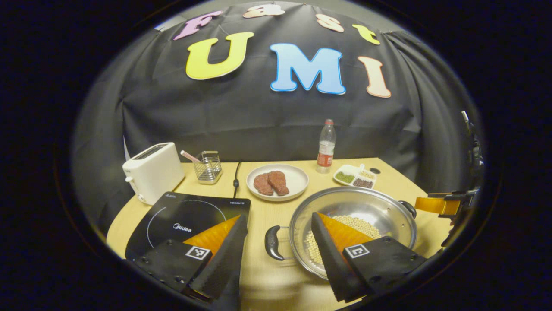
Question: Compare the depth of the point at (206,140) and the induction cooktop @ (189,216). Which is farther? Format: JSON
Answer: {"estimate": "point at (206,140)"}

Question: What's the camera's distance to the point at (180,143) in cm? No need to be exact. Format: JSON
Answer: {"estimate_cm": 59}

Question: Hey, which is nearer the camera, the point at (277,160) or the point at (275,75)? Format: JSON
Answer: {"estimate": "point at (275,75)"}

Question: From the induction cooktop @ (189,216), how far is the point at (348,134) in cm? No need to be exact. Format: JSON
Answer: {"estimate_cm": 72}

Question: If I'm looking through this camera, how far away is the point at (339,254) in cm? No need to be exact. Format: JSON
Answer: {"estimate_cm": 6}

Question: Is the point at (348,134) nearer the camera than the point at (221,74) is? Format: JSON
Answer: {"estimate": false}

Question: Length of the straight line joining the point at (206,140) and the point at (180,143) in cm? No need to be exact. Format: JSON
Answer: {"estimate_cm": 16}

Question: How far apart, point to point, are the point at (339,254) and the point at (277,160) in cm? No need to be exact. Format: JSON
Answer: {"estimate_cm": 61}

